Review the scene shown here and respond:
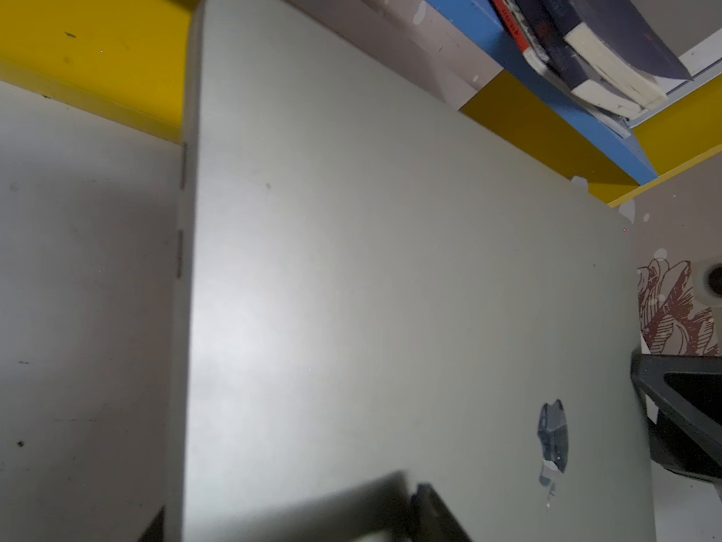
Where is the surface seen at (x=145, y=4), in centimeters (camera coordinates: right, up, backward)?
(-13.6, 15.6, -23.4)

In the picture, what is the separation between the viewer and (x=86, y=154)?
0.181 m

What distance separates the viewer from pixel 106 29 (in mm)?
207

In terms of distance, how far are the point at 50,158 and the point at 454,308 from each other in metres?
0.188

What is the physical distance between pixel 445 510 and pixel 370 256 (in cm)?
5.4

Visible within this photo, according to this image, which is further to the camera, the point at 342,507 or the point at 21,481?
the point at 21,481

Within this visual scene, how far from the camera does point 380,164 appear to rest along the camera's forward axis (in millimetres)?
98

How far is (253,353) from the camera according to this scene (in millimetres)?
70

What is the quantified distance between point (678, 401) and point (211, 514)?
275mm

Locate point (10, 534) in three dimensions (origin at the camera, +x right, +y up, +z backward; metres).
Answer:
(-0.112, -0.079, -0.111)

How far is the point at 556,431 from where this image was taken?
0.164 m

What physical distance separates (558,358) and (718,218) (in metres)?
0.716

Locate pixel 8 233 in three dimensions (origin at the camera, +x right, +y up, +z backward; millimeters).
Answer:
(-144, 14, -144)

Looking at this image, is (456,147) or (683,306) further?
(683,306)

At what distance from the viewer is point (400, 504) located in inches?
3.70

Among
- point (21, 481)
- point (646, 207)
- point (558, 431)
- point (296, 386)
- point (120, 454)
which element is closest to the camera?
point (296, 386)

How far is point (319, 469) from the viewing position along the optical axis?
0.078 m

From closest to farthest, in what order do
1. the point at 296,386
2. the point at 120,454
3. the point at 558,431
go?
the point at 296,386, the point at 120,454, the point at 558,431

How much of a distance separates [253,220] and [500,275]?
3.67 inches

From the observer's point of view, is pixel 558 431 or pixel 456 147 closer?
pixel 456 147

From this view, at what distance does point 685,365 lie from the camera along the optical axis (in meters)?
0.252

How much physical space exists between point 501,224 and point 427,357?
0.196ft

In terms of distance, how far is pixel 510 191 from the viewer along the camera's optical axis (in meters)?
0.151
